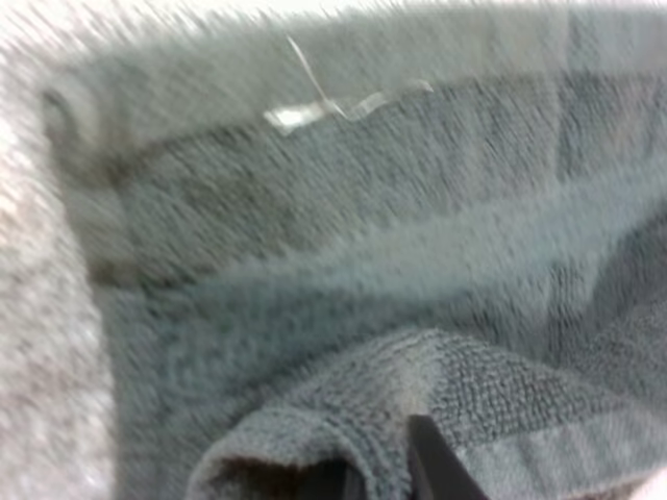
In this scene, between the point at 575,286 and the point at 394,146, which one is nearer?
the point at 394,146

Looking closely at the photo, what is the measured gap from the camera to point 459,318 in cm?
14.0

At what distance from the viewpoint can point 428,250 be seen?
0.438 ft

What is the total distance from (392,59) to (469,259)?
46mm

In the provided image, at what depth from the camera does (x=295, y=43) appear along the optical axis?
0.113 m

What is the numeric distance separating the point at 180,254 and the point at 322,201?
2.8 centimetres

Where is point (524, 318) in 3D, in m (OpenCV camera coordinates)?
(0.042, 0.013, 0.150)

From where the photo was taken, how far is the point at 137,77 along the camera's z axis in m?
0.101

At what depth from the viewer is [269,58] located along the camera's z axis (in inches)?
4.36

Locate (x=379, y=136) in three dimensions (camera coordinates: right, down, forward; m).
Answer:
(0.006, -0.025, 0.125)

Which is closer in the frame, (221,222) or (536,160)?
(221,222)

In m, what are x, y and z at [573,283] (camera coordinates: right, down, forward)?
(0.056, 0.006, 0.157)

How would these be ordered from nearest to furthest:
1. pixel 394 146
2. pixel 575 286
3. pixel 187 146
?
1. pixel 187 146
2. pixel 394 146
3. pixel 575 286

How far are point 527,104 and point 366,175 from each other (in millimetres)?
45

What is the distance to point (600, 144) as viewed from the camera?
0.157 metres

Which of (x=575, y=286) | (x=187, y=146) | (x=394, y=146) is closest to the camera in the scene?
(x=187, y=146)

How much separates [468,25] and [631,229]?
0.074 meters

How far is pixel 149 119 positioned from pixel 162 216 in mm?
16

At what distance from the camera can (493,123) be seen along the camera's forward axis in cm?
13.9

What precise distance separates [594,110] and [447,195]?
0.048m

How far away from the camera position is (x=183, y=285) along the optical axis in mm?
111

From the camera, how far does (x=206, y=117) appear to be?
0.106 m
